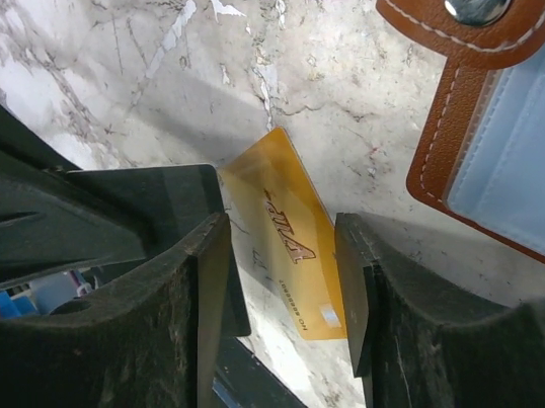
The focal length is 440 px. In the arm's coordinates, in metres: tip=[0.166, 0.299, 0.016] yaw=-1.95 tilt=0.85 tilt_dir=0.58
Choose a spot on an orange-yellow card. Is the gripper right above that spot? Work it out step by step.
Orange-yellow card: pixel (265, 179)
Where the gripper would land: (319, 203)
Error right in the picture ≈ -0.029 m
Error up in the picture ≈ 0.000 m
Picture right, in the arm's axes = (cos(yaw), sin(yaw)) = (cos(-1.95), sin(-1.95)) = (-0.370, -0.929)
Picture up, in the arm's axes = (-sin(yaw), cos(yaw)) = (0.929, -0.370)
Move = error right × picture right + error up × picture up = -0.029 × (-0.370, -0.929) + 0.000 × (0.929, -0.370) = (0.011, 0.027) m
New position = tip + move = (0.166, 0.299) + (0.011, 0.027) = (0.177, 0.326) m
Distance to move = √(0.011² + 0.027²) = 0.029 m
Lined up (within 0.02 m)? 0.029 ≥ 0.02, so no
